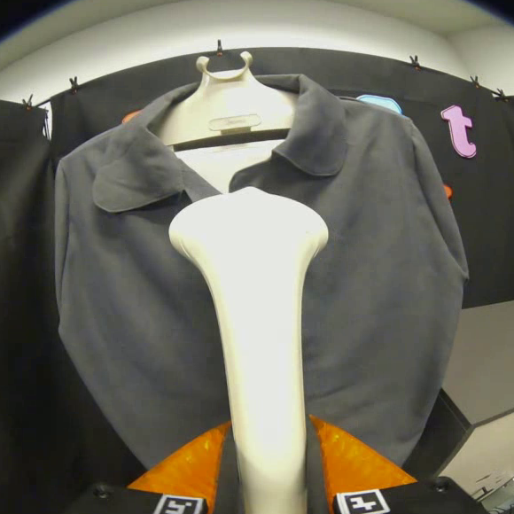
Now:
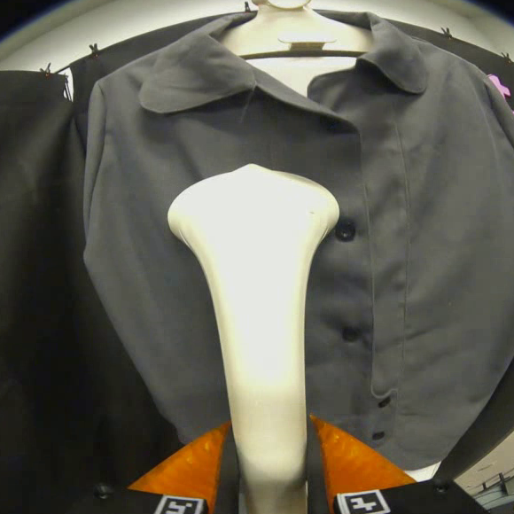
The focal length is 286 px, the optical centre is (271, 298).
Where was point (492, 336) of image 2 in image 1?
[411, 387]
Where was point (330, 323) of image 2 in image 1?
hidden
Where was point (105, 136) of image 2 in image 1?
[69, 224]
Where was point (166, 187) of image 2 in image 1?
[120, 278]
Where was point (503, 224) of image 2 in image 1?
[416, 292]
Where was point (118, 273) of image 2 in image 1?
[86, 342]
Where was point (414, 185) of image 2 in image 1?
[321, 271]
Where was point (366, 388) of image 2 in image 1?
hidden
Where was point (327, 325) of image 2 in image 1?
hidden
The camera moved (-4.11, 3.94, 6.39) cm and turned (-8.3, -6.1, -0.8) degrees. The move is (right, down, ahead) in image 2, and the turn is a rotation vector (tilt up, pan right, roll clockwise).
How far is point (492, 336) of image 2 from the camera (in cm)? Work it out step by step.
In image 1: (411, 387)
Lens distortion: too large to triangulate
Depth ~ 25.1 cm
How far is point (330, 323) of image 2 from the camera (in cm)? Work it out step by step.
In image 1: hidden, so can't triangulate
Depth ~ 24.7 cm
